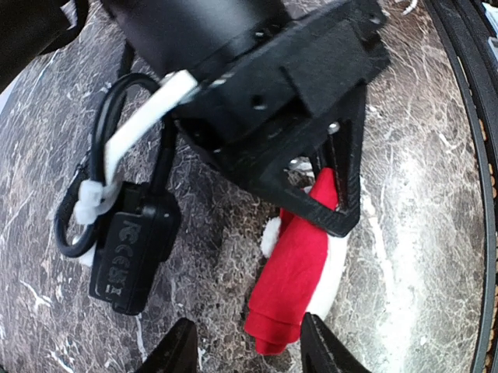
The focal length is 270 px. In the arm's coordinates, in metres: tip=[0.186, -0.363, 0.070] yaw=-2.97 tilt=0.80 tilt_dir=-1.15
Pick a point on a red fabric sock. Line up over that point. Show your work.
Red fabric sock: pixel (289, 279)
Spot straight below the gripper: (265, 317)
Gap right in the image ≈ 0.014 m
Gap up in the image ≈ 0.020 m
Image right, in the arm's axes = (cos(yaw), sin(yaw)) = (cos(-2.97), sin(-2.97)) = (-0.985, -0.171)
Image up, in the arm's axes = (-sin(yaw), cos(yaw)) = (0.171, -0.985)
Move = gap right × image right + gap up × image up = 0.014 × (-0.985, -0.171) + 0.020 × (0.171, -0.985) = (-0.010, -0.022) m
New position = tip + move = (0.186, -0.363) + (-0.010, -0.022) = (0.176, -0.385) m
Distance to move = √((-0.010)² + (-0.022)²) = 0.024 m
Already lined up (within 0.02 m)? 0.024 ≥ 0.02, so no
